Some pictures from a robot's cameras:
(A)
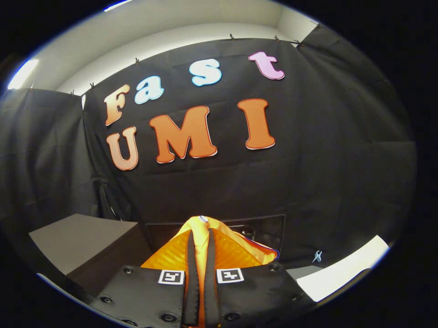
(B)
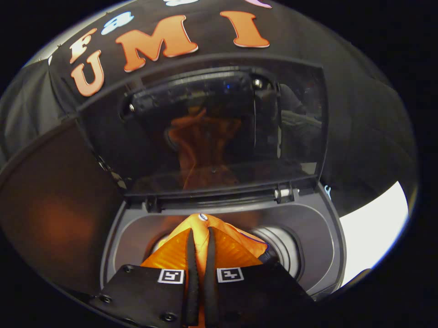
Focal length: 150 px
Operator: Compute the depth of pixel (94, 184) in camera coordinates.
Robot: 22.4 cm
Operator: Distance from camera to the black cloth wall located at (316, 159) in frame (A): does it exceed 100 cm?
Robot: no
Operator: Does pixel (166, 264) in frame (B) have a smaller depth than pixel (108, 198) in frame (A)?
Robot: yes
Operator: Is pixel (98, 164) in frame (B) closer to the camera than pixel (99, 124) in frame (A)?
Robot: yes
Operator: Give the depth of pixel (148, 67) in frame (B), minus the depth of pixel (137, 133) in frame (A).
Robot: -36.3 cm
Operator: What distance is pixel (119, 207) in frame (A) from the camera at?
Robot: 97.0 cm
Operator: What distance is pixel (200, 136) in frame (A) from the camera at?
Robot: 81.7 cm
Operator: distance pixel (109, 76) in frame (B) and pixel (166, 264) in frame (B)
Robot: 92.4 cm
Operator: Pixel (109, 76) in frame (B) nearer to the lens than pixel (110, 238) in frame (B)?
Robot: no
